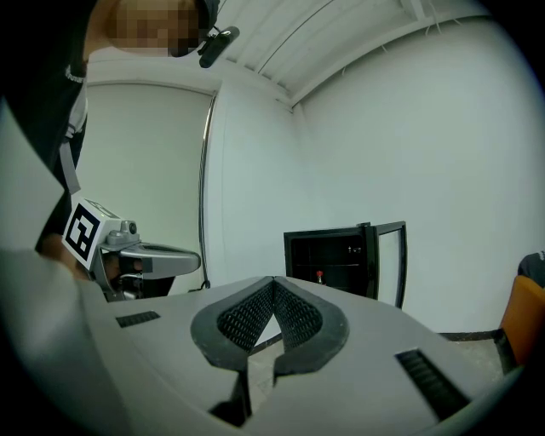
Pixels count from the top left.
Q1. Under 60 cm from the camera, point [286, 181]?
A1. nope

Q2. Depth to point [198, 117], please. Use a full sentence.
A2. Along the camera's viewing axis, point [198, 117] is 101 cm out.

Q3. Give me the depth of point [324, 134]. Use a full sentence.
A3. Looking through the camera, point [324, 134] is about 123 cm away.

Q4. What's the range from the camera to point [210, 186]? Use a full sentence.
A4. Seen from the camera, point [210, 186] lies at a depth of 83 cm.

